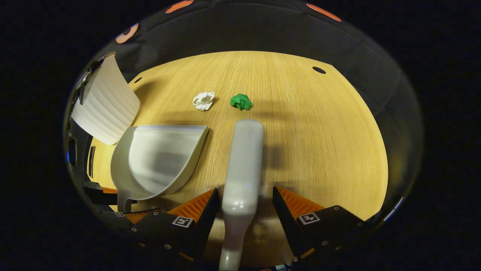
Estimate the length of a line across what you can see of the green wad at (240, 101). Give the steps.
Real size ≈ 4.1 cm
Edge pixels: (230, 98), (252, 105)
Apparent size = √((252 - 230)² + (105 - 98)²) = 23 px
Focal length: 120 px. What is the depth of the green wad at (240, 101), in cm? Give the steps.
Distance = focal length · real size / apparent size = 120 · 4.1 / 23 = 21.4 cm
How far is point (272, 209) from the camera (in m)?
0.132
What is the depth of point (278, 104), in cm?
21.3
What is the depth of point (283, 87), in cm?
23.8
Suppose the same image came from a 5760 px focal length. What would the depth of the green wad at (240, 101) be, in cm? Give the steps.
Distance = focal length · real size / apparent size = 5760 · 4.1 / 23 = 1026.8 cm
